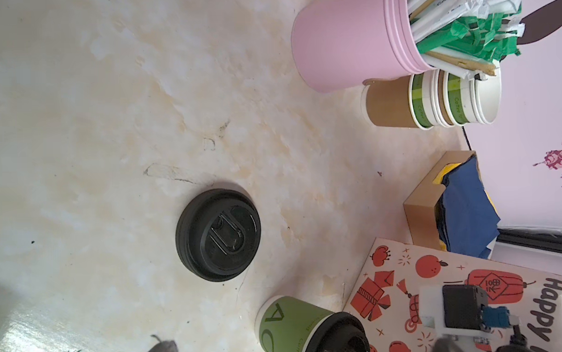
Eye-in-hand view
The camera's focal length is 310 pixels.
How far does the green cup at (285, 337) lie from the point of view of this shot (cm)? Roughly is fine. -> 32 centimetres
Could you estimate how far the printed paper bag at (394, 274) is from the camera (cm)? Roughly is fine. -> 43 centimetres
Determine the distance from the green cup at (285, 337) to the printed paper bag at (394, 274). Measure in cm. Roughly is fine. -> 20 centimetres
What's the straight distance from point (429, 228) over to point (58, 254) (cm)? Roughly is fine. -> 53 centimetres
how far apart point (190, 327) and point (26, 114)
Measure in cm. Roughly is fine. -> 23 centimetres
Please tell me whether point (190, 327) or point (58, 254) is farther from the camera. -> point (190, 327)
